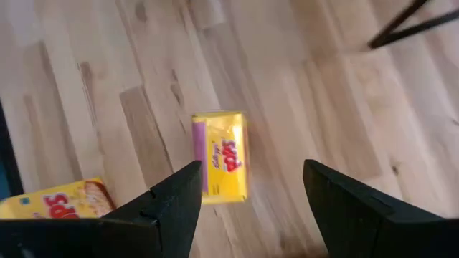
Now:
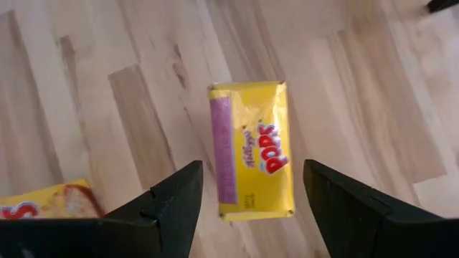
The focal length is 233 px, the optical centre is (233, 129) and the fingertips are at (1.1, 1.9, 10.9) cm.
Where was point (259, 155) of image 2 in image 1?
[222, 160]
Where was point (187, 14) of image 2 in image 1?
[182, 46]
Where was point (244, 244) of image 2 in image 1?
[225, 229]
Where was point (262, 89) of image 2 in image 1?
[226, 117]
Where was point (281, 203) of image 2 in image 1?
[237, 191]
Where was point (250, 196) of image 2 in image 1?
[216, 187]
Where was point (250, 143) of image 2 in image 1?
[217, 152]
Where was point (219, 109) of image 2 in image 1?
[197, 130]
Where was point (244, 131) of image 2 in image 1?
[213, 144]
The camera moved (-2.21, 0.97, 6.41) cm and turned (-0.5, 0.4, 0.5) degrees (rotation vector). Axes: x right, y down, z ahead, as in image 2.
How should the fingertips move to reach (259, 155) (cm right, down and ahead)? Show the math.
In image 1: (222, 160)
Lens distortion: small
Without the rotation = (222, 160) rotated by (0.5, -0.4, -0.5) degrees = (221, 158)
Parallax in x = 221 − 259 = -38 px
Pixels from centre = 221 − 233 = -12 px
Depth = (focal length × move right − pixels from centre × move ahead) / parallax = (233 × (-2.21) − (-12) × 6.41) / (-38) = (-514.93 − (-76.92)) / (-38) = -438.01 / (-38) = 11.5 cm
Right of the camera = (x − centre x) × depth / focal length = (259 − 233) × 11.5 / 233 = 1.3 cm
Down from the camera = (y − centre y) × depth / focal length = (155 − 129) × 11.5 / 233 = 1.3 cm
From the fingertips = (right, down, depth) − fingertips = (1.3, 1.3, 11.5) − (1.1, 1.9, 10.9) = (0.2, -0.6, 0.6) cm
Is that point where the fingertips would close? maybe
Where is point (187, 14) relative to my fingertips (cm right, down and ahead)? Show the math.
In image 1: (182, 46)
Lens distortion: small
Without the rotation = (182, 46) rotated by (0.5, -0.4, -0.5) degrees = (179, 44)
Parallax in y = 44 − 14 = 30 px
Pixels from centre = 44 − 129 = -85 px
Depth = (focal length × move down − pixels from centre × move ahead) / parallax = (233 × 0.97 − (-85) × 6.41) / 30 = (226.01 − (-544.85)) / 30 = 770.86 / 30 = 25.7 cm
Right of the camera = (x − centre x) × depth / focal length = (187 − 233) × 25.7 / 233 = -5.1 cm
Down from the camera = (y − centre y) × depth / focal length = (14 − 129) × 25.7 / 233 = -12.7 cm
From the fingertips = (right, down, depth) − fingertips = (-5.1, -12.7, 25.7) − (1.1, 1.9, 10.9) = (-6.2, -14.6, 14.8) cm
Is that point where the fingertips would close? no
